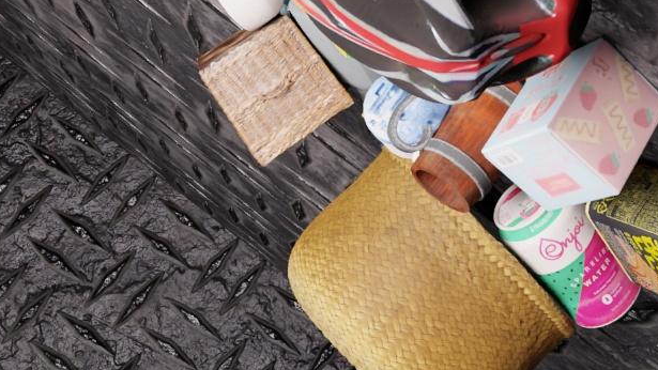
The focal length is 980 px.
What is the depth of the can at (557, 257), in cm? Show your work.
Endpoints: (510, 186), (624, 314)
Physical size ≈ 17.6 cm
Apparent size = √((624 − 510)² + (314 − 186)²) = 171 px
Distance = focal length × physical size ÷ apparent size = 980 × 17.6 ÷ 171 = 100.9 cm
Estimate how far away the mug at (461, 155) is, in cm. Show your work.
Endpoints: (518, 83), (447, 206)
Physical size ≈ 12.9 cm
Apparent size = √((518 − 447)² + (206 − 83)²) = 142 px
Distance = focal length × physical size ÷ apparent size = 980 × 12.9 ÷ 142 = 89.0 cm
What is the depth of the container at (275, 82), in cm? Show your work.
Endpoints: (238, 32), (307, 136)
Physical size ≈ 13.4 cm
Apparent size = √((307 − 238)² + (136 − 32)²) = 125 px
Distance = focal length × physical size ÷ apparent size = 980 × 13.4 ÷ 125 = 105.1 cm
